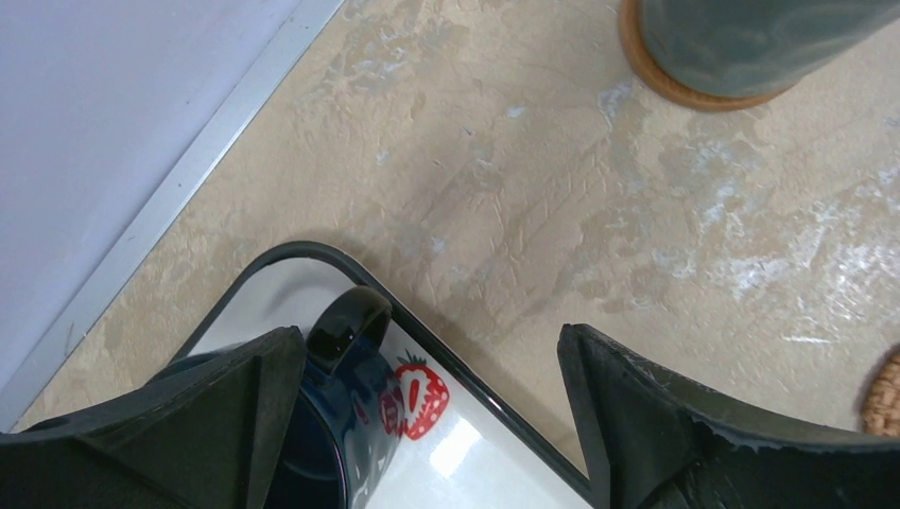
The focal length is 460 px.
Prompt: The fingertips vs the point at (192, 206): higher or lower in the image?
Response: Lower

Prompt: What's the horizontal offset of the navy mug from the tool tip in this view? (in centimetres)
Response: Left by 3 centimeters

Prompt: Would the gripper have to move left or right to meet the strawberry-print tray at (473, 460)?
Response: Right

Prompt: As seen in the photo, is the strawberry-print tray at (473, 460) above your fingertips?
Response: No

